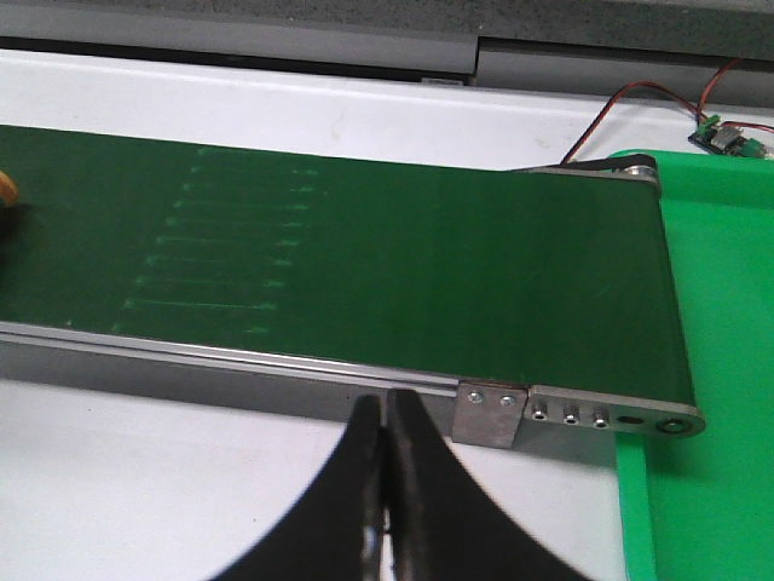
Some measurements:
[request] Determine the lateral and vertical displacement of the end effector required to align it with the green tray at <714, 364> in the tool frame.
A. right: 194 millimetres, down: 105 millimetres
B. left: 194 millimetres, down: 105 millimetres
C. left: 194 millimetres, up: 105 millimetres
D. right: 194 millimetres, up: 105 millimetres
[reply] A. right: 194 millimetres, down: 105 millimetres
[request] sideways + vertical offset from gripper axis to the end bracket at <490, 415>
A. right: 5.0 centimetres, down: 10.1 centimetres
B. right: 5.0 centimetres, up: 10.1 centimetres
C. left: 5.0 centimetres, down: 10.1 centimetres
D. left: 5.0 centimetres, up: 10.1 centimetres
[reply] A. right: 5.0 centimetres, down: 10.1 centimetres
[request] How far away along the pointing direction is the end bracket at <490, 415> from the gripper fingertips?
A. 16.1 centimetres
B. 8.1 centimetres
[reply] A. 16.1 centimetres
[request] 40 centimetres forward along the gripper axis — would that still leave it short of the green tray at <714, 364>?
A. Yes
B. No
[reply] B. No
